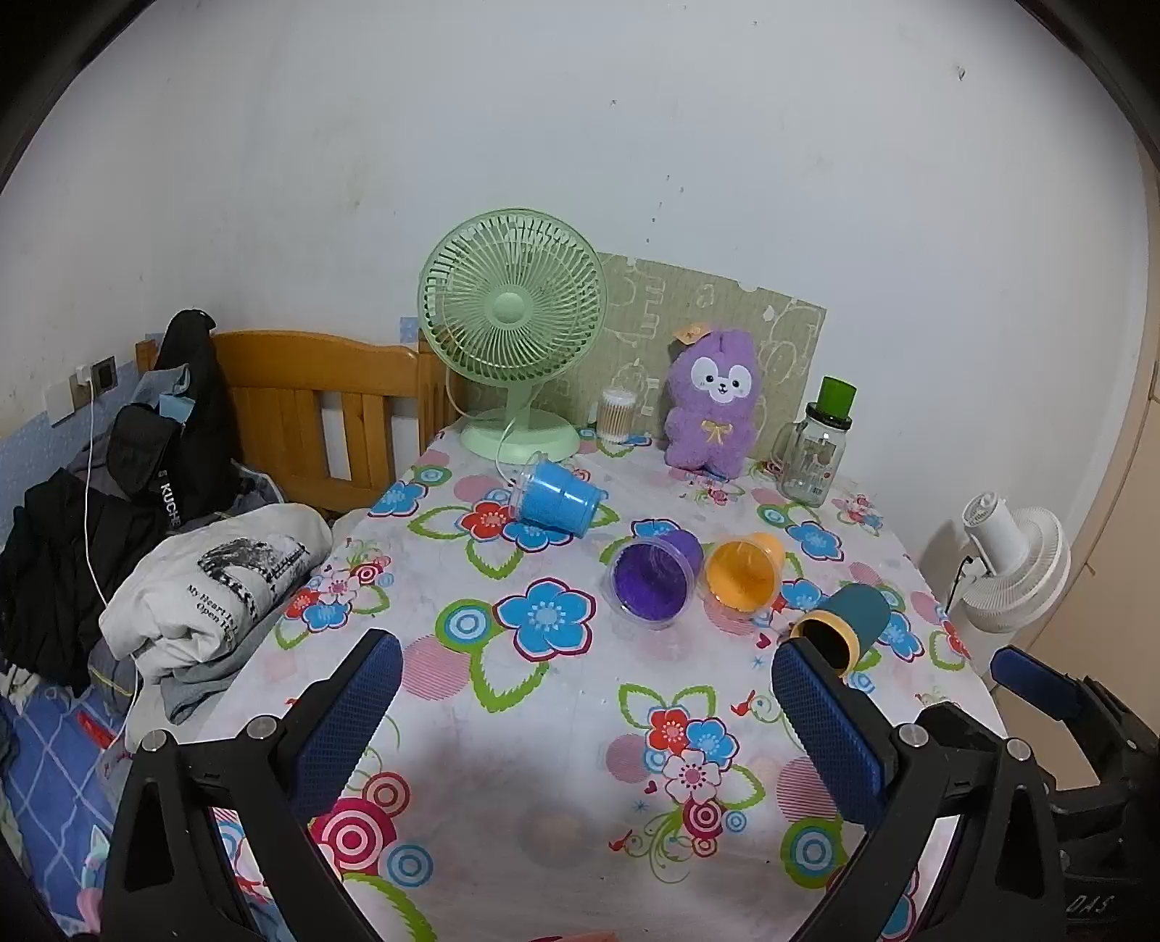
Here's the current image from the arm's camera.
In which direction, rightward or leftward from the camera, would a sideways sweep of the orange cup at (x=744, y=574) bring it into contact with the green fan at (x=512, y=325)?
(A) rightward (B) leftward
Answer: B
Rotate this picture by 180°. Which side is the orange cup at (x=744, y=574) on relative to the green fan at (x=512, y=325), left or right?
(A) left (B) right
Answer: A
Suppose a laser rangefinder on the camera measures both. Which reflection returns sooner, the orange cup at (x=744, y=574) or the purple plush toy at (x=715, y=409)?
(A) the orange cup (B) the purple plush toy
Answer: A
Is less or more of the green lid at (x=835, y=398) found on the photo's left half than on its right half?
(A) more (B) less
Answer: B
